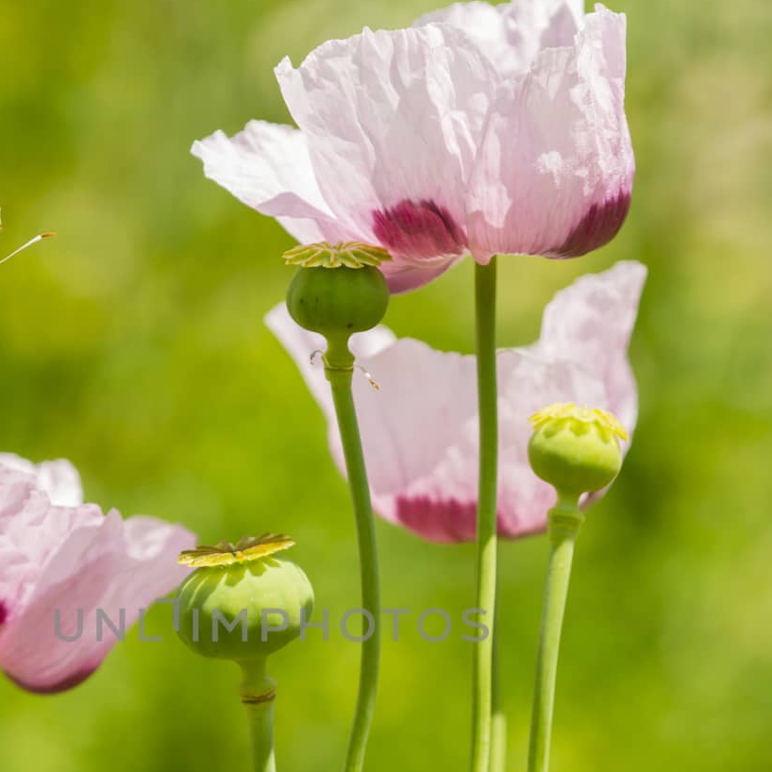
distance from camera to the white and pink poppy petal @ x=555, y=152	534 mm
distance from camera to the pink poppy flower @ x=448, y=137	543 mm
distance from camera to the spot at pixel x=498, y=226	544 mm
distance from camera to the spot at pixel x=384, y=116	541 mm
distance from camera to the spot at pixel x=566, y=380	617 mm
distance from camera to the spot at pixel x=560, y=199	539 mm
